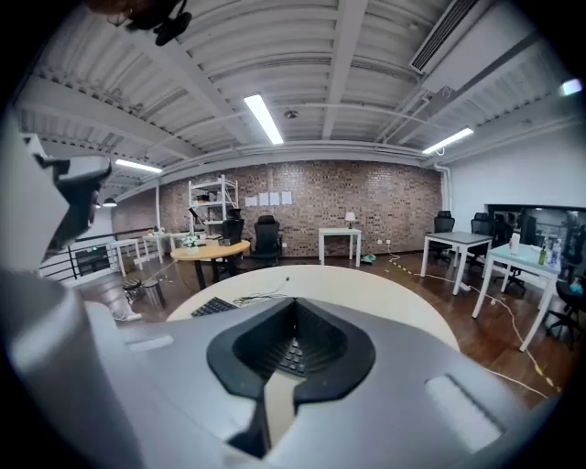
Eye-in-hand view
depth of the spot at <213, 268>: 1.72 m
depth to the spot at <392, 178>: 2.75 m
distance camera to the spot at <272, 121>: 1.50 m
